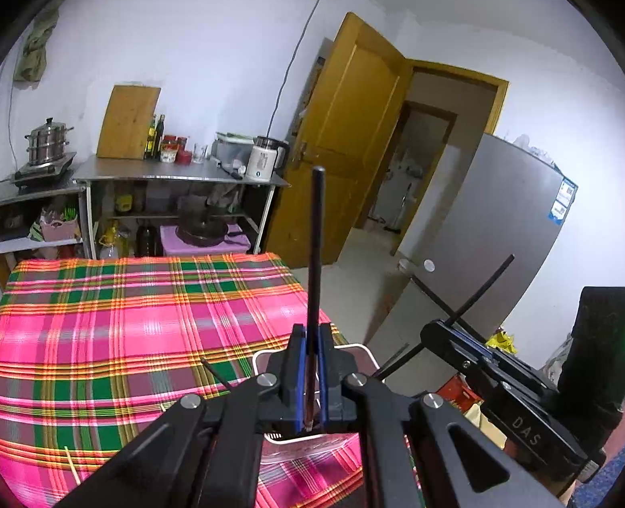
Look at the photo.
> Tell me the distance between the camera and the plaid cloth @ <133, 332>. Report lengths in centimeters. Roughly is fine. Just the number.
31
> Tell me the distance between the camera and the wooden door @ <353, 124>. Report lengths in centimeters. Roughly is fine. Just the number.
151
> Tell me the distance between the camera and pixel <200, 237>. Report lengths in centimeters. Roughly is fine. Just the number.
127
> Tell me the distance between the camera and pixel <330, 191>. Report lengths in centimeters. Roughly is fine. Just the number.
175
